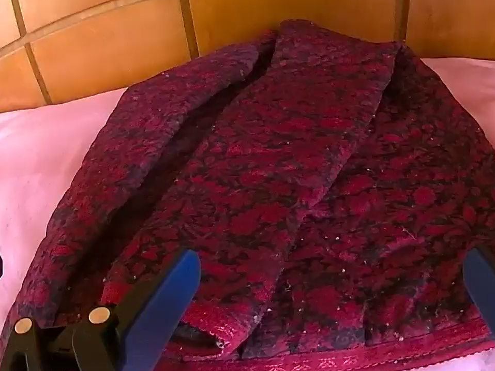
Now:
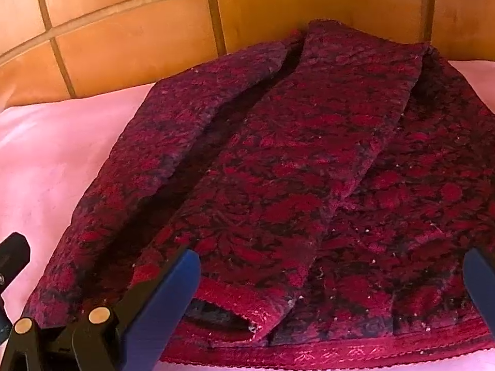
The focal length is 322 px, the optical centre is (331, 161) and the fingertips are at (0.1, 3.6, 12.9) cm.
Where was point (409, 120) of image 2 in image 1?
[381, 122]
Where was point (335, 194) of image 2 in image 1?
[302, 202]
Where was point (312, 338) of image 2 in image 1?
[282, 351]
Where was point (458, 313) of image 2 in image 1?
[431, 322]
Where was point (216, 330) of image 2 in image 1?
[186, 345]
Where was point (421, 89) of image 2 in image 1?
[395, 88]
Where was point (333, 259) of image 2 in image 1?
[302, 270]
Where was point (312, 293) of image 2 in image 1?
[280, 305]
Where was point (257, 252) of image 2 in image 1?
[223, 266]
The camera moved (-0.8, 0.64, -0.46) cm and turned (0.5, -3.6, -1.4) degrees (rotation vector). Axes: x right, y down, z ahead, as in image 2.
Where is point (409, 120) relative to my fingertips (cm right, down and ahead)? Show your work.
Same point in image 1: (381, 122)
Lens distortion: small
With the camera's turn undone = (381, 122) rotated by (-0.5, 3.6, 1.4) degrees = (403, 126)
Shift in x = 403 - 409 = -6 px, too small to triangulate
Depth ≈ 28.4 cm
Right of the camera ≈ 7.1 cm
Down from the camera ≈ -3.7 cm
From the fingertips = (right, down, depth) - fingertips = (7.1, -3.7, 28.4) - (0.1, 3.6, 12.9) = (7.0, -7.3, 15.5) cm
Would the fingertips close on that exact spot? no
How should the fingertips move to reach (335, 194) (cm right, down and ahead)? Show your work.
Same point in image 1: (302, 202)
Lens distortion: small
With the camera's turn undone = (302, 202) rotated by (-0.5, 3.6, 1.4) degrees = (321, 204)
Shift in x = 321 - 335 = -14 px
Pixels from centre = 321 - 331 = -10 px
Depth = (focal length * move right - pixels from centre * move ahead) / shift = (322 * (-0.8) - (-10) * (-0.46)) / (-14) = (-257.6 - 4.6) / (-14) = -262.2 / (-14) = 18.7 cm
Right of the camera = (x - centre x) * depth / focal length = (335 - 331) * 18.7 / 322 = 0.2 cm
Down from the camera = (y - centre y) * depth / focal length = (194 - 161) * 18.7 / 322 = 1.9 cm
From the fingertips = (right, down, depth) - fingertips = (0.2, 1.9, 18.7) - (0.1, 3.6, 12.9) = (0.1, -1.7, 5.8) cm
Would the fingertips close on that exact spot? no
